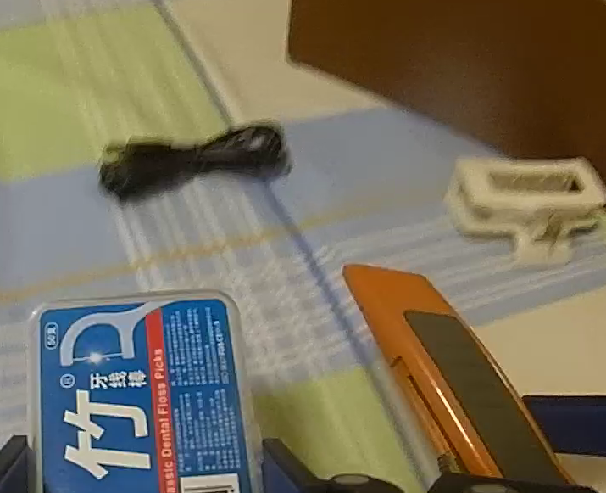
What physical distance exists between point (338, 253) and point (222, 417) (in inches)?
6.46

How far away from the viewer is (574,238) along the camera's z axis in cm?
32.8

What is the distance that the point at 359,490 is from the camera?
102 mm

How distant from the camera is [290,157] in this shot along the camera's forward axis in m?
0.329

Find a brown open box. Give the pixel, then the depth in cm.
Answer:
(545,88), 31.1 cm

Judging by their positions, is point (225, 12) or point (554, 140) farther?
point (225, 12)

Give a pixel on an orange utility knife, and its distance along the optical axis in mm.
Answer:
(443, 368), 183 mm

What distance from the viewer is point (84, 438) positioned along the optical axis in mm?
129

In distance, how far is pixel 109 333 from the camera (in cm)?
14.3

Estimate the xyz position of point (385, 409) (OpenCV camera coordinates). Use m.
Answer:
(0.035, 0.064, 0.250)

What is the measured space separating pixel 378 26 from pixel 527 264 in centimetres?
14.7

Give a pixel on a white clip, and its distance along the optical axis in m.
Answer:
[525, 204], 0.295 m

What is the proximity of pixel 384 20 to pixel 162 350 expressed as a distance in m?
0.251

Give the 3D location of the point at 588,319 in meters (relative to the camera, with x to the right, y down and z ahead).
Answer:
(0.146, 0.033, 0.295)

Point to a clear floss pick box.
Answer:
(151, 446)

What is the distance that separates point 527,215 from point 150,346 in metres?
0.217

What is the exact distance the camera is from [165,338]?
14.5cm

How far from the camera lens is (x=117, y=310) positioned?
146 millimetres

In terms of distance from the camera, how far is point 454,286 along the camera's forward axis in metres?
0.294

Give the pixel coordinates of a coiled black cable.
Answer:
[194, 163]

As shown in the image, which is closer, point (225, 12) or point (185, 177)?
point (185, 177)

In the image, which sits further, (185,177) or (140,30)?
(140,30)
